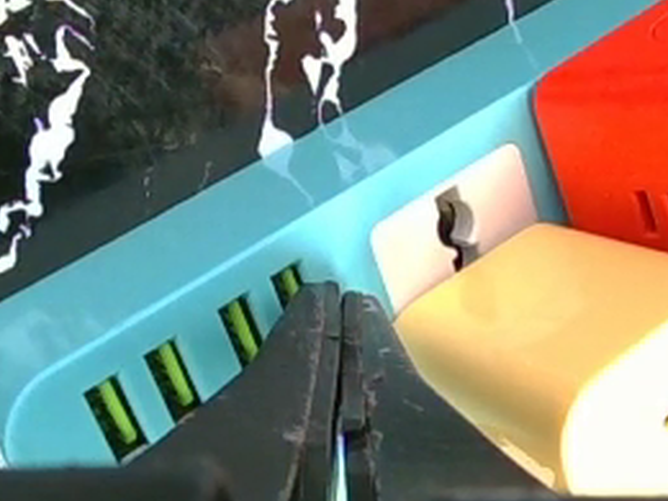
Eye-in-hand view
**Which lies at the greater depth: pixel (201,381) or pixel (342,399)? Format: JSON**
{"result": "pixel (201,381)"}

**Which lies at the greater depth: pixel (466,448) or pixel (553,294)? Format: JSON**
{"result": "pixel (553,294)"}

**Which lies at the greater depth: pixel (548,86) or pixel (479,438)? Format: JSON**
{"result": "pixel (548,86)"}

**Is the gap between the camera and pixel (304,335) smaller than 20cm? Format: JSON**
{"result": true}

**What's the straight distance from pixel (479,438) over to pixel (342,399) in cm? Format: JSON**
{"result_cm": 2.0}

